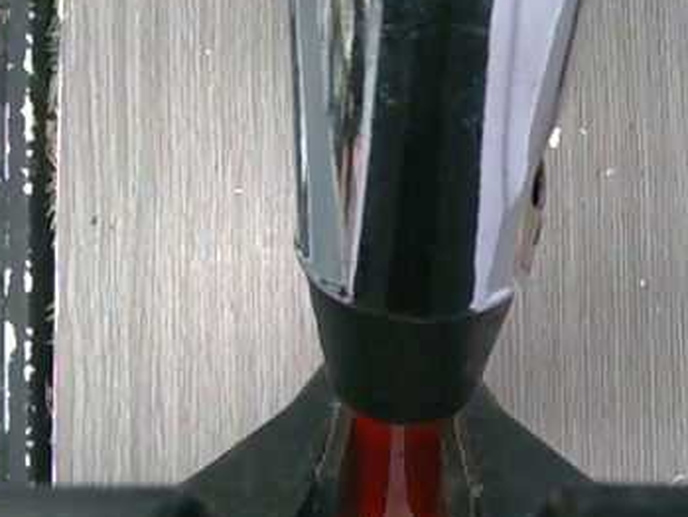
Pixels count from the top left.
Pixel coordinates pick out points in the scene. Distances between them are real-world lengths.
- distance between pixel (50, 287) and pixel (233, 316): 0.072 m.
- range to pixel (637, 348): 0.291 m.
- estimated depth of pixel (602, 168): 0.295 m.
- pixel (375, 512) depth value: 0.115 m.
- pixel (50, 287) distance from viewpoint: 0.307 m.
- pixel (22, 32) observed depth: 0.312 m.
